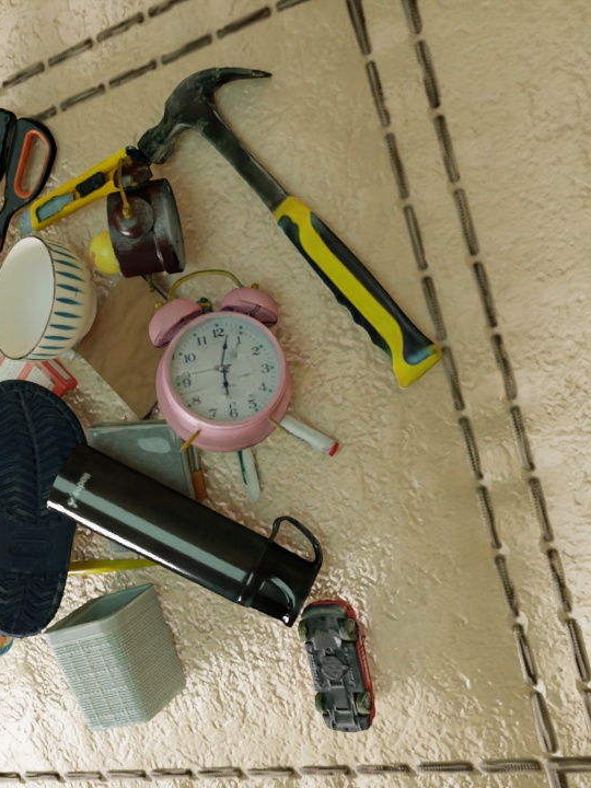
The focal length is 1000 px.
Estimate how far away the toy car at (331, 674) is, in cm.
88.4
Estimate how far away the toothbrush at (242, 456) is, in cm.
90.7
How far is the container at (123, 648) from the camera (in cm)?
97.7
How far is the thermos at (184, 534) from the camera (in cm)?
89.8
